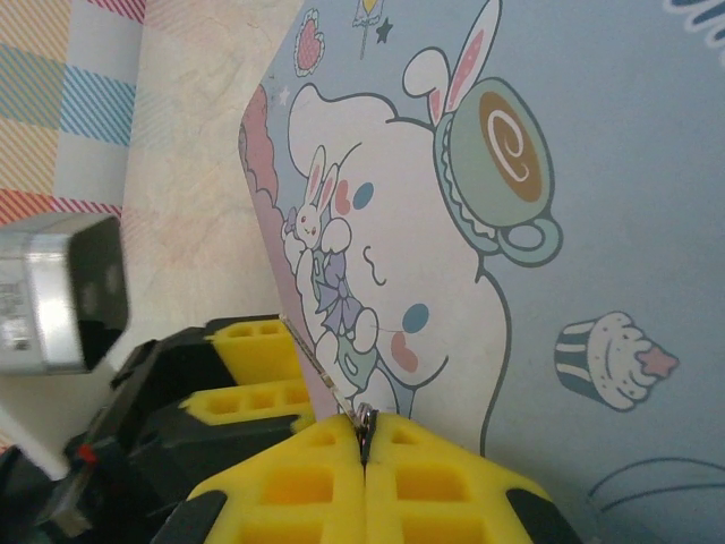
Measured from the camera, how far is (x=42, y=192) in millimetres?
589

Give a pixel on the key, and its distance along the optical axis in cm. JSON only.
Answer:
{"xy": [365, 425], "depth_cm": 8.5}

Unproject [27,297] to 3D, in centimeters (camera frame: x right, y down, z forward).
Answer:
(-8.8, 0.6, 11.8)

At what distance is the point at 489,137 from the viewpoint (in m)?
0.083

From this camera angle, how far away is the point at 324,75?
0.412 feet

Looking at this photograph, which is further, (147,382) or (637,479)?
(147,382)

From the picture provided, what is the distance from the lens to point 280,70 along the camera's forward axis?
5.72 inches

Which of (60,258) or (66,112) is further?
(66,112)

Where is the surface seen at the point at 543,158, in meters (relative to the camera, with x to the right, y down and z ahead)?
(0.032, -0.020, 0.075)

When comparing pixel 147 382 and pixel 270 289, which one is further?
pixel 270 289

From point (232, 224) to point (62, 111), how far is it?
0.431 meters

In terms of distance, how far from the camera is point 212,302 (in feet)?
1.170

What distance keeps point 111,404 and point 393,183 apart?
0.115 meters

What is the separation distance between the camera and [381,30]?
10.8 centimetres

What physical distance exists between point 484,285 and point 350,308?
1.54 inches

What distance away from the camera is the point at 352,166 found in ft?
0.375

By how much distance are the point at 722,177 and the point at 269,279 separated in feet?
0.844

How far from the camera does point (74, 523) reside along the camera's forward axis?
116 millimetres
